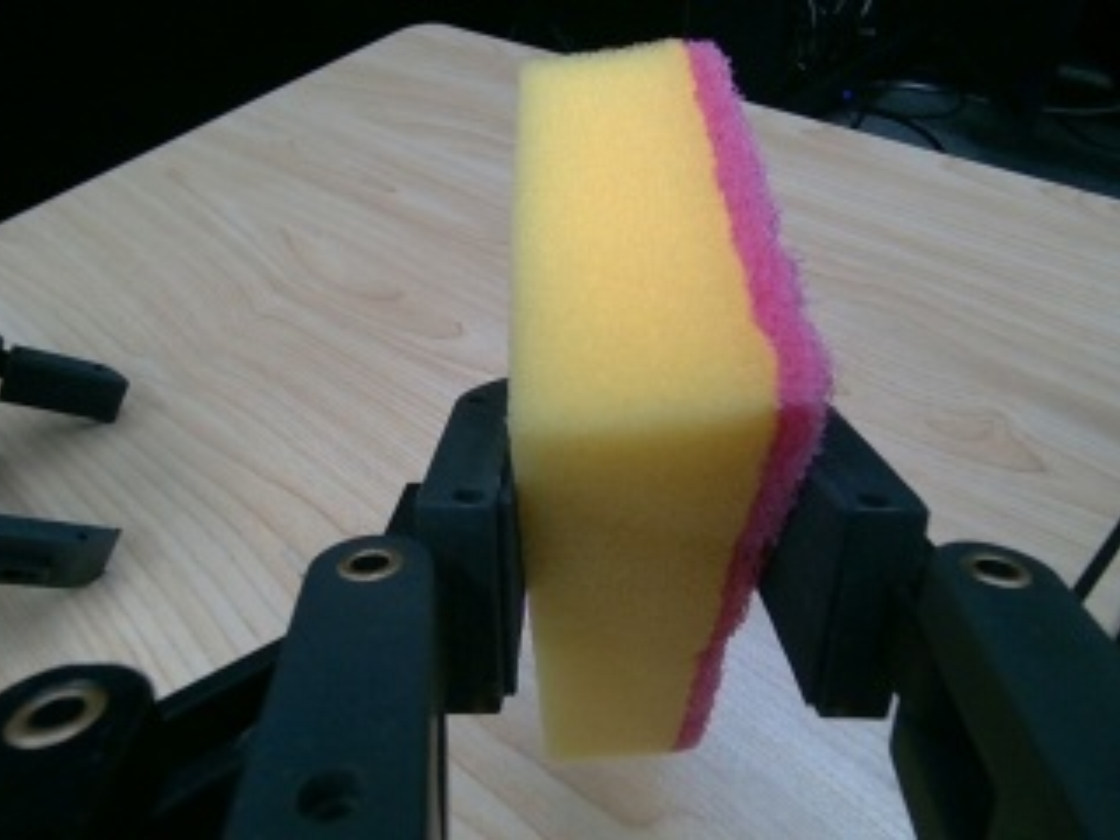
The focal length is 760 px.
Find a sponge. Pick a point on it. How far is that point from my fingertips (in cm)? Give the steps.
Where the fingertips would meet: at (636, 464), depth: about 11.2 cm
Sponge: at (666, 351), depth: about 7.4 cm
Forward = object depth - fingertip depth = 7.4 - 11.2 = -3.8 cm
Right of the fingertips: about 0.0 cm
Down from the fingertips: about -1.3 cm
Straight-line distance = sqrt(forward^2 + right^2 + down^2) = sqrt((-3.8)^2 + 0.0^2 + (-1.3)^2) = 4.0 cm
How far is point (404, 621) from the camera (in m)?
0.063
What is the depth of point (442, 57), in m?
0.525
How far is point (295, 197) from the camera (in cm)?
41.6
